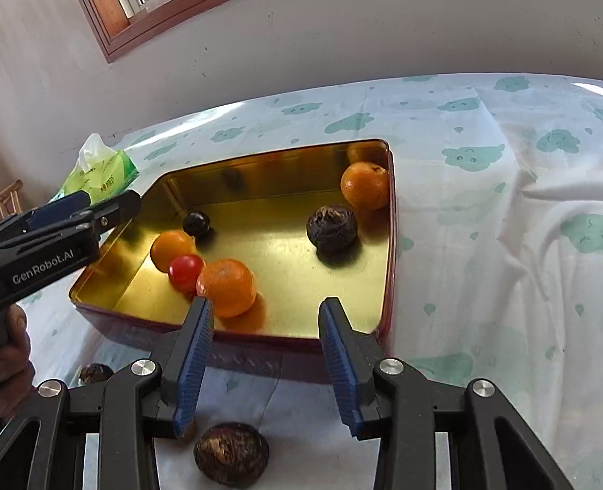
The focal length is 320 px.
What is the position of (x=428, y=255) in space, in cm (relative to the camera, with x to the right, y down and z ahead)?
(8.8, 0.8, 21.2)

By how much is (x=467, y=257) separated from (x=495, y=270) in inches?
1.05

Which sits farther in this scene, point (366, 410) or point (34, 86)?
point (34, 86)

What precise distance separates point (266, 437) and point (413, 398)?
11.4cm

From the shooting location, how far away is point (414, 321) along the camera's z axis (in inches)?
7.08

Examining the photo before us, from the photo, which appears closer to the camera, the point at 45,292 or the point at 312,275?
the point at 312,275

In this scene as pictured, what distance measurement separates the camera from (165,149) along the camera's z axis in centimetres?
52.8

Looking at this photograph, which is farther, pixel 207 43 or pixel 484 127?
pixel 207 43

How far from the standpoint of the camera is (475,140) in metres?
0.291

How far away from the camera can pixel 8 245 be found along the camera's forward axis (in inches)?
4.56

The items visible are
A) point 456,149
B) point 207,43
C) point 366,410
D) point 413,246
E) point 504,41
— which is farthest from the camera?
point 207,43

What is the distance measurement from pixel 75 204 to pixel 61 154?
1.453m

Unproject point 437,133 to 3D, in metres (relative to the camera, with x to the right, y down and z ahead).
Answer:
(0.154, -0.120, 0.321)

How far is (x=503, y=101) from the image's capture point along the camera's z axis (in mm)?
333

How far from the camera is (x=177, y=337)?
0.090m

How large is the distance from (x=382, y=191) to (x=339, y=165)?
51 mm

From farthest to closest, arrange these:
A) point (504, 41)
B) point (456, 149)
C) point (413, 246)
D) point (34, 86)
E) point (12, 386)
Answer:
point (34, 86) > point (504, 41) > point (456, 149) > point (413, 246) > point (12, 386)

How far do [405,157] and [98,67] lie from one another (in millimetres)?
998

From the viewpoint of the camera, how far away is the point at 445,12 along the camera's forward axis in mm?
427

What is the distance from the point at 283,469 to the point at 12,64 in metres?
1.775

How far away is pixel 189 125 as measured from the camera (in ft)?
1.920

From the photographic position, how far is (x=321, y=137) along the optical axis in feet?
1.258

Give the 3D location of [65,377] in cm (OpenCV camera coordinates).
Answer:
(-19.6, 11.9, 20.4)
